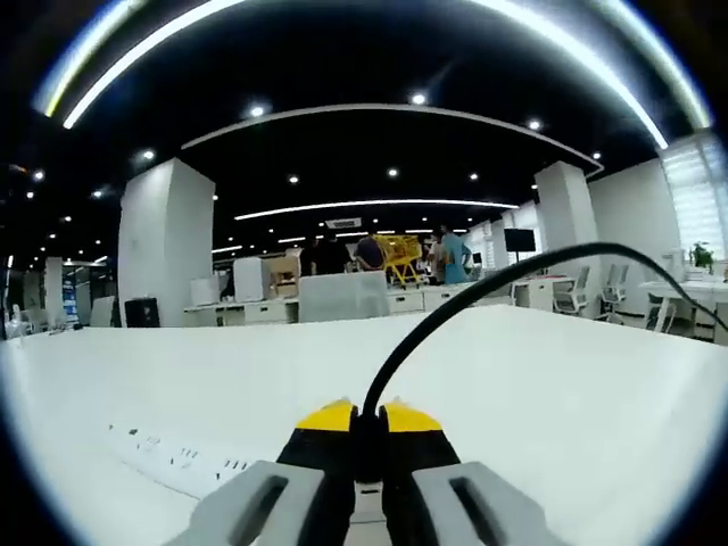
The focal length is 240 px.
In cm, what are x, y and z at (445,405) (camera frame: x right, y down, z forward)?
(7.2, 10.6, 19.6)

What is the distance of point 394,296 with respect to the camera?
2.10 metres

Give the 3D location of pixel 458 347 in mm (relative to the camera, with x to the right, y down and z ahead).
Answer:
(150, 94, 368)

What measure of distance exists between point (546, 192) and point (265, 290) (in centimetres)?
427.9

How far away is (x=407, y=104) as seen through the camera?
2.10 meters

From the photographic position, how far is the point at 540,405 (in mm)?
155

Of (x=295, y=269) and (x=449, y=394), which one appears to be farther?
(x=295, y=269)

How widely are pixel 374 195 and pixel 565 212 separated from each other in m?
3.67

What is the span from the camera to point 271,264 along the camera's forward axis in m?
2.64

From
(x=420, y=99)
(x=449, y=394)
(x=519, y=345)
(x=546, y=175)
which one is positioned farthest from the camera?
(x=546, y=175)

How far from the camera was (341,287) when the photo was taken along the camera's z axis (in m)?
1.22

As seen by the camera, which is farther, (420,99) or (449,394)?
(420,99)

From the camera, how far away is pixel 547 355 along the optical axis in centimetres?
26.0

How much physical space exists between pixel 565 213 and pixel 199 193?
5159 millimetres

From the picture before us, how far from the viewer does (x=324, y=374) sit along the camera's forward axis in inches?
11.70

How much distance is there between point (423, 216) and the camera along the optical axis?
17.719ft

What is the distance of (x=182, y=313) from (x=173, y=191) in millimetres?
1393
